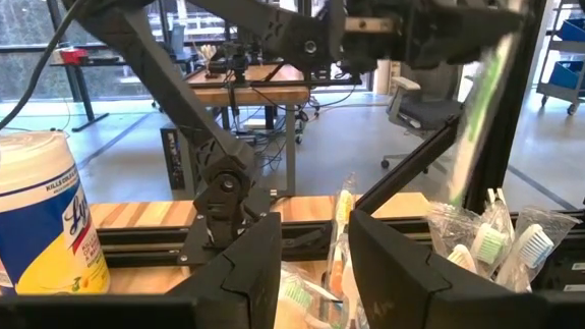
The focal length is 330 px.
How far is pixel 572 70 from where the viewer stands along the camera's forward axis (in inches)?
146.18

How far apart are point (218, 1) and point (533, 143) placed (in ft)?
12.254

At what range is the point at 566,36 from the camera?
371.8cm

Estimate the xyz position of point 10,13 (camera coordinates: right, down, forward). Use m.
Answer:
(-3.619, -1.935, 4.121)

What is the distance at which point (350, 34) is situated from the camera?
0.862 ft

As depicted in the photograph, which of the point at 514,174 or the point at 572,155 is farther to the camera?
the point at 572,155

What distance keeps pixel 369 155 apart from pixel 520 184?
115.4cm

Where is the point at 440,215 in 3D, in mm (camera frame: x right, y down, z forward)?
(92, 32, 207)

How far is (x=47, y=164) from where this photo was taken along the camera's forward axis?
0.327 meters

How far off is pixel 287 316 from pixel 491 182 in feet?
1.035

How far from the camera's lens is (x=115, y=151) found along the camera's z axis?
322.2 cm

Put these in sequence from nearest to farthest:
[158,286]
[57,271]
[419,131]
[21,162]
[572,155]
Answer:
[21,162], [57,271], [158,286], [419,131], [572,155]

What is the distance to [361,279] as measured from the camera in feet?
0.304

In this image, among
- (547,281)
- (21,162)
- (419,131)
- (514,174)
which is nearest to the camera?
(21,162)

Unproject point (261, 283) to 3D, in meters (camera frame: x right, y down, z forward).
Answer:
(-0.006, 0.024, 0.066)

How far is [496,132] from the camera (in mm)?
409

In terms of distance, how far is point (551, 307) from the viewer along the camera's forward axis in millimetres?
36

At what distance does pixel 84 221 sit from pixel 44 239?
0.043 metres

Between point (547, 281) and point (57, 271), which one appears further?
point (547, 281)

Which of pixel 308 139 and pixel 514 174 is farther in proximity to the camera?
pixel 308 139

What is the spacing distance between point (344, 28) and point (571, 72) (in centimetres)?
473.8

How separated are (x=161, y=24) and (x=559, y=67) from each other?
4.659m

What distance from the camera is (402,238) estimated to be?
0.083 m
